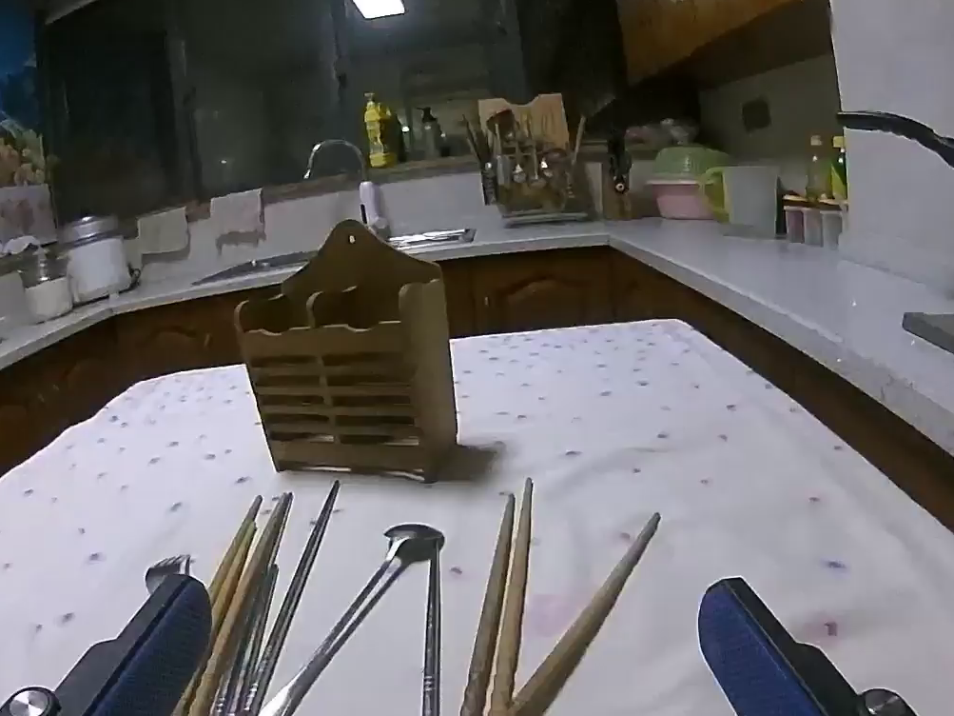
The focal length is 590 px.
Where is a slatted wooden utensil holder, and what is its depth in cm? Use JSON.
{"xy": [346, 355], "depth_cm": 39.6}
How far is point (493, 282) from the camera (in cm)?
143.6
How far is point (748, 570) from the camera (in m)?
0.267
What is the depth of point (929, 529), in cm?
24.8
